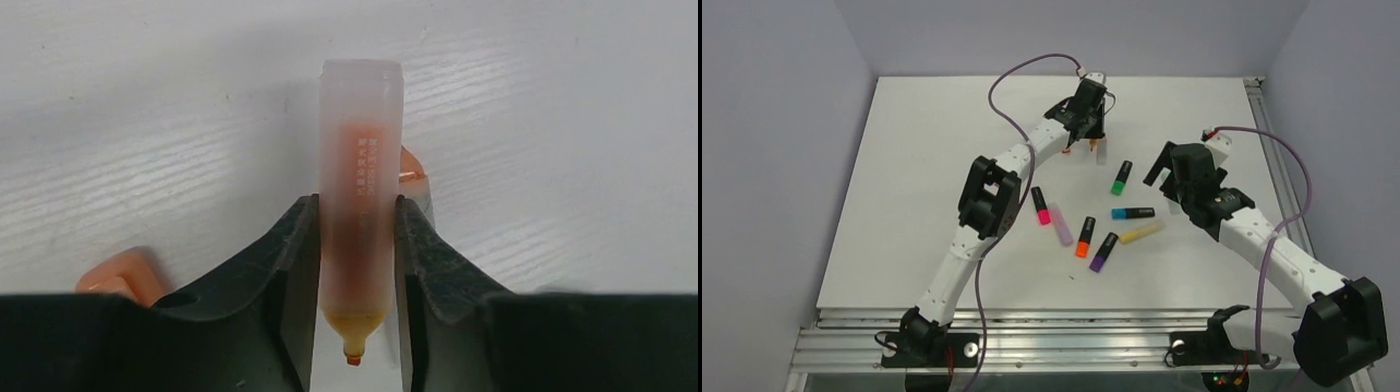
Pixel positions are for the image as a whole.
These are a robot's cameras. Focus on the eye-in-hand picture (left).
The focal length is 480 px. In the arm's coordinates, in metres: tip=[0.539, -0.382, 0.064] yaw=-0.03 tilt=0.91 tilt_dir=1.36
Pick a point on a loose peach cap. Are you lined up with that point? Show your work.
Loose peach cap: at (121, 275)
Going straight down, the gripper lands at: (358, 204)
Error right in the picture ≈ -0.076 m
Error up in the picture ≈ -0.024 m
Picture right, in the arm's axes = (cos(yaw), sin(yaw)) = (cos(-0.03), sin(-0.03)) = (1.000, -0.030)
Picture up, in the arm's axes = (-sin(yaw), cos(yaw)) = (0.030, 1.000)
Move = error right × picture right + error up × picture up = -0.076 × (1.000, -0.030) + (-0.024) × (0.030, 1.000) = (-0.077, -0.022) m
Goal = tip + move = (0.539, -0.382) + (-0.077, -0.022) = (0.462, -0.404) m
Length of the move = √((-0.077)² + (-0.022)²) = 0.080 m
Lined up (within 0.02 m)? 0.080 ≥ 0.02, so no
